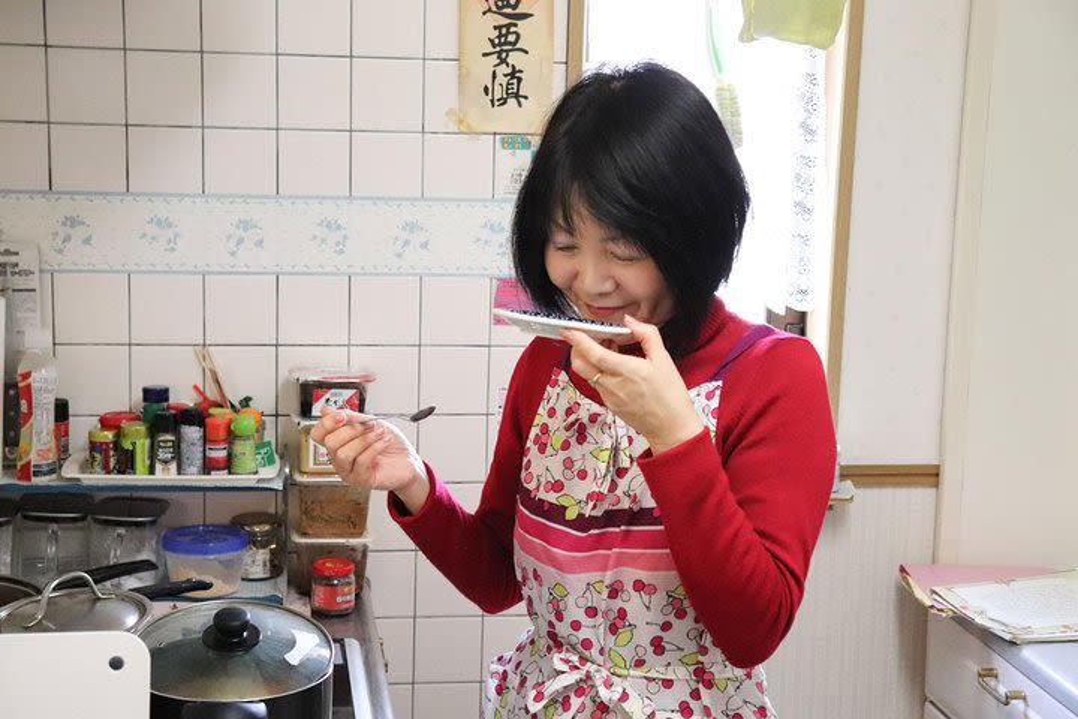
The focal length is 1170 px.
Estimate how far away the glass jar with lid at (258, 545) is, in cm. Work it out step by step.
Opposite edges: (257, 511), (257, 581)
True span ≈ 13.2 cm
Apparent span = 581 - 511 = 70 px
Depth = focal length × true span / apparent span = 1170 × 13.2 / 70 = 220.6 cm
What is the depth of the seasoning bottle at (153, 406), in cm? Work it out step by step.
Opposite edges: (149, 385), (149, 425)
True span ≈ 7.5 cm
Apparent span = 425 - 385 = 40 px
Depth = focal length × true span / apparent span = 1170 × 7.5 / 40 = 219.4 cm
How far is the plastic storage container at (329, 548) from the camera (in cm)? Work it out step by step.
Opposite edges: (287, 563), (367, 563)
True span ≈ 15.3 cm
Apparent span = 367 - 287 = 80 px
Depth = focal length × true span / apparent span = 1170 × 15.3 / 80 = 223.8 cm
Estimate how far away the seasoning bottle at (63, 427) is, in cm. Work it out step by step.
Opposite edges: (61, 397), (61, 466)
True span ≈ 12.8 cm
Apparent span = 466 - 397 = 69 px
Depth = focal length × true span / apparent span = 1170 × 12.8 / 69 = 217.0 cm
